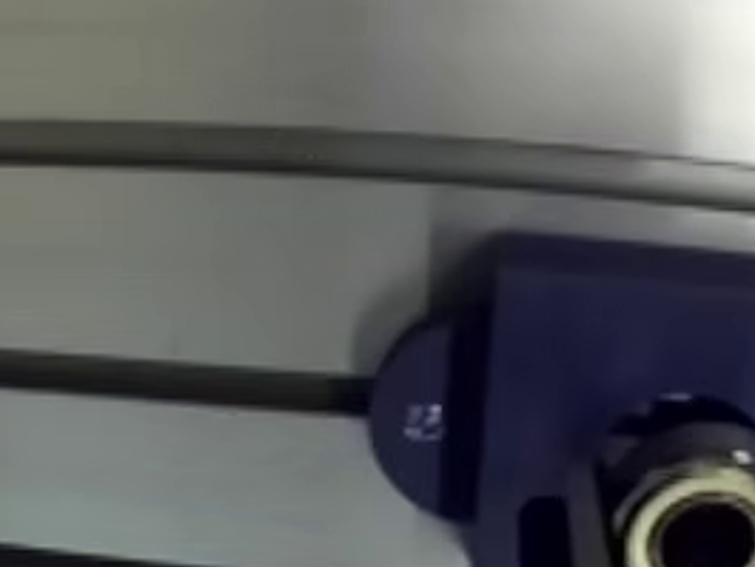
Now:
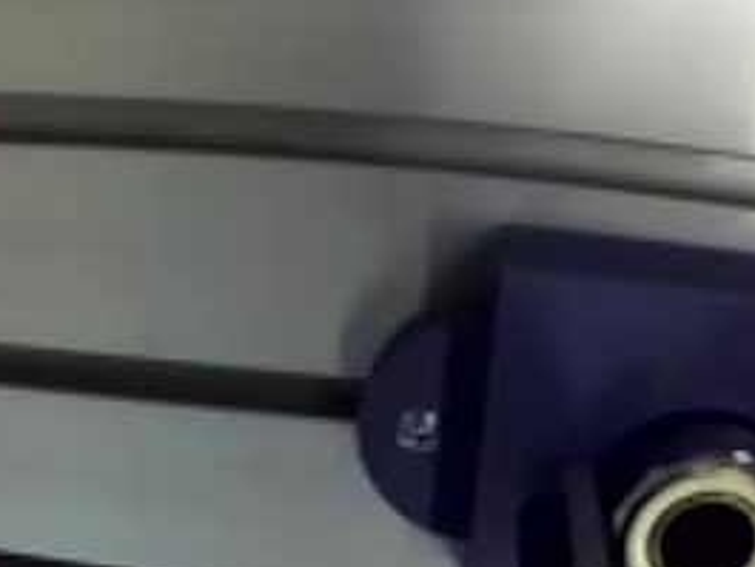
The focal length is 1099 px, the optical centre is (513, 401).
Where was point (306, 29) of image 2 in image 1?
[313, 57]
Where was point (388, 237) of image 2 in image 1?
[393, 246]
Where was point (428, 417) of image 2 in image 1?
[434, 411]
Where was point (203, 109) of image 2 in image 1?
[220, 131]
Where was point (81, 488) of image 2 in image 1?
[110, 486]
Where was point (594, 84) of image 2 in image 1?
[577, 100]
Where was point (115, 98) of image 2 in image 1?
[138, 122]
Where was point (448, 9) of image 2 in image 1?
[443, 36]
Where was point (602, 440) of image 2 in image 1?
[592, 425]
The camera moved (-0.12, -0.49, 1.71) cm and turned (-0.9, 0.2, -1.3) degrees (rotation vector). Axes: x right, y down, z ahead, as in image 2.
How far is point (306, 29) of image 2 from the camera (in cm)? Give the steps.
Match in image 1: (313, 57)
Lens distortion: too large to triangulate
Depth by eye: about 17.4 cm
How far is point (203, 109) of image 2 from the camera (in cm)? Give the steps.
Match in image 1: (220, 131)
Lens distortion: too large to triangulate
Depth by eye: about 18.6 cm
